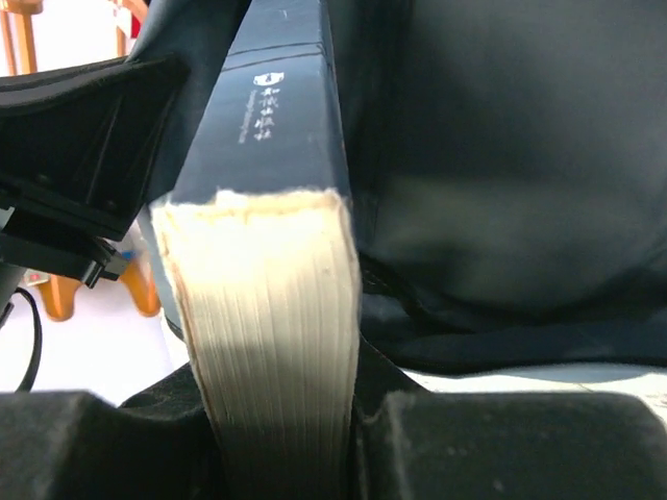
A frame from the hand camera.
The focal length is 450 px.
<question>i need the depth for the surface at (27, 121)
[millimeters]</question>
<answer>156 millimeters</answer>
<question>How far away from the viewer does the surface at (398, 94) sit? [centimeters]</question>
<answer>25.7 centimeters</answer>
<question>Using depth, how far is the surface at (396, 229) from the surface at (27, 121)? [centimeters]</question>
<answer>20.2 centimeters</answer>
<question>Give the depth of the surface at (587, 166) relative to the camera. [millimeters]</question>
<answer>198 millimeters</answer>
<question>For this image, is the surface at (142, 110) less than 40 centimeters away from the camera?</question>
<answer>yes</answer>
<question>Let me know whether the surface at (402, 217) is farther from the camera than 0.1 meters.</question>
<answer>yes</answer>
